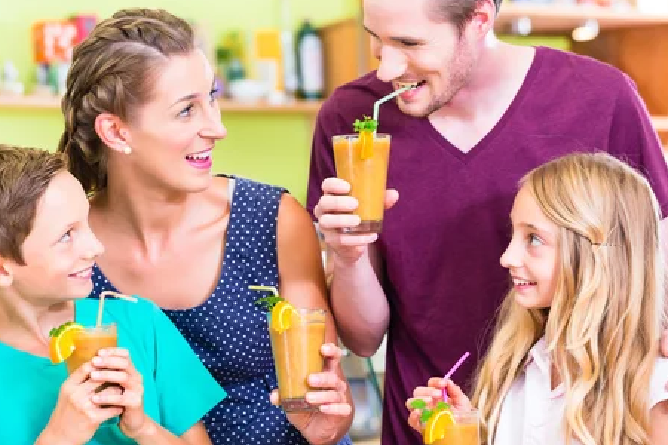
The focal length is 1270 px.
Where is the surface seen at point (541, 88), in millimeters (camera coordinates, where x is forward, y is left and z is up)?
(2542, -412, 267)

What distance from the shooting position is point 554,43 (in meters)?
6.40

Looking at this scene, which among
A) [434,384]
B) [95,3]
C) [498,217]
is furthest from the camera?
[95,3]

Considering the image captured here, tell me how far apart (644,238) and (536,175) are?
23 centimetres

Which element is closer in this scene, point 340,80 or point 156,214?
point 156,214

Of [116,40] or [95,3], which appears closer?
[116,40]

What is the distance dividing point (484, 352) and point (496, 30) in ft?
12.1

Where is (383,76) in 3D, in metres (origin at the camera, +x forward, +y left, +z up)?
(2.42, -0.09, 0.28)

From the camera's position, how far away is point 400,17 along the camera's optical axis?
7.93 ft

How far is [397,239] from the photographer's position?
2561mm

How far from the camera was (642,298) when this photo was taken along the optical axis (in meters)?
2.32

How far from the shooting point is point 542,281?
90.3 inches

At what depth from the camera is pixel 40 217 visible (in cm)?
210

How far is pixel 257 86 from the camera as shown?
219 inches

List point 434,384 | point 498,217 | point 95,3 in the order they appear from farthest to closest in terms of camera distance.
point 95,3 → point 498,217 → point 434,384

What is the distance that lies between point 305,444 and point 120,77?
780mm

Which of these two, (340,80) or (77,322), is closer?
(77,322)

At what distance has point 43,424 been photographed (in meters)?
2.10

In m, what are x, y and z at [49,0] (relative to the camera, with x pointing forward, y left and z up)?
(5.50, 1.22, 0.96)

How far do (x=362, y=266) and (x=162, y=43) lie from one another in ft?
1.83

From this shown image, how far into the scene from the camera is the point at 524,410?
2.36 metres

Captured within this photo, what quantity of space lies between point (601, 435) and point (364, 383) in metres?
2.49

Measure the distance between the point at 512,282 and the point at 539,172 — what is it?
0.24m
